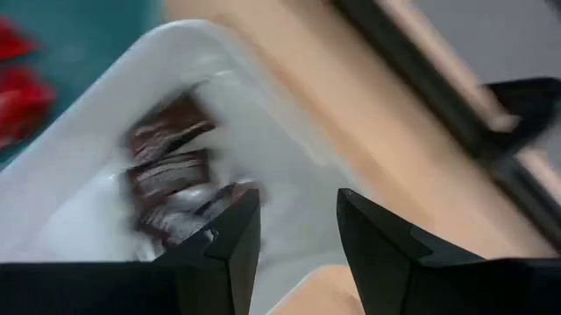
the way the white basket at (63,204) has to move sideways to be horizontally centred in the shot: right.
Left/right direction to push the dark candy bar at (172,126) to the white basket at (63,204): left.
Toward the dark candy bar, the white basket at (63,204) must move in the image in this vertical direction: up.
